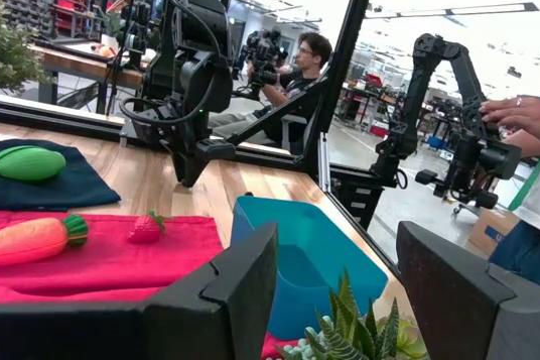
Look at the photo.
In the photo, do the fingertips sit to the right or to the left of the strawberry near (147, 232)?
right
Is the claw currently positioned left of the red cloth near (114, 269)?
no
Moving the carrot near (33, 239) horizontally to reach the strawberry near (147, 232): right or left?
right
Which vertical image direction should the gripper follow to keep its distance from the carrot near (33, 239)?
up
